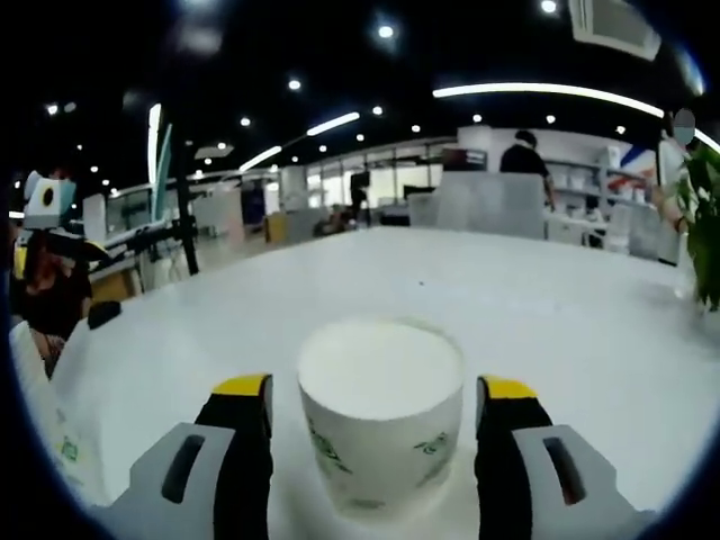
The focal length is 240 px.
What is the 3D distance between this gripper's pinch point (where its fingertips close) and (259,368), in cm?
12.3

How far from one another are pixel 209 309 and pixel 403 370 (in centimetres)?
34.1

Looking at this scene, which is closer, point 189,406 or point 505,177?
point 189,406

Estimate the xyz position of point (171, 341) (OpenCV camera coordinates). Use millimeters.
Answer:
(-243, 81, 205)

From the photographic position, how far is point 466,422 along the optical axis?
0.118m

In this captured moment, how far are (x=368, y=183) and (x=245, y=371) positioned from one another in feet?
15.421

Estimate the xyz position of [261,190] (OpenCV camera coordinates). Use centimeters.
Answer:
(-275.0, -208.9, 525.3)

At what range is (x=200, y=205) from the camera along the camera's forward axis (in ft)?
15.294

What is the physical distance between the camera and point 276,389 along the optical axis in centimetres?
15.5

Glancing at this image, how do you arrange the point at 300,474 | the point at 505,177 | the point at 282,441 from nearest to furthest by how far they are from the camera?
the point at 300,474
the point at 282,441
the point at 505,177

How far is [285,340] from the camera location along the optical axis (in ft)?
0.736

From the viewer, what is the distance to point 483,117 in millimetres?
3769

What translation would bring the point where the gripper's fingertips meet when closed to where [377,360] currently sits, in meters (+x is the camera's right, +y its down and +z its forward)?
(-0.010, -0.029, -0.059)

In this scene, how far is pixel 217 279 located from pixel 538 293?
1.962ft

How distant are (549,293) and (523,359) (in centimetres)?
18.4

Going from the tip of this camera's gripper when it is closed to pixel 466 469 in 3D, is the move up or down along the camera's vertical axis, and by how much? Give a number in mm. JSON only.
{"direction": "down", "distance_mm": 47}

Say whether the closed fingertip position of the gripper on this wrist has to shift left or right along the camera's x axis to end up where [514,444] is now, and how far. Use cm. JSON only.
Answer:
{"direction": "right", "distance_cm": 3.5}

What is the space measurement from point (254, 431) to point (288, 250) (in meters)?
0.676

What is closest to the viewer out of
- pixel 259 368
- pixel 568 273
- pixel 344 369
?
pixel 344 369

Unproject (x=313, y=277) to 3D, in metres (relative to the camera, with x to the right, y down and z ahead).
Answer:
(-0.106, 0.005, 0.424)

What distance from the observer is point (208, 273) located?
1.623 ft

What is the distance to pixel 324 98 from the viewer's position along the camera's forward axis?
3189mm

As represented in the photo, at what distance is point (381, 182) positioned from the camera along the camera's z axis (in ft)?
18.720

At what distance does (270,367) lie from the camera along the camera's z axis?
0.595 ft

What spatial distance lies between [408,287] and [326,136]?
6.123m

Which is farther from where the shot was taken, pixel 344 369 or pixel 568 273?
pixel 568 273

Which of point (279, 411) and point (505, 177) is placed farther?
point (505, 177)
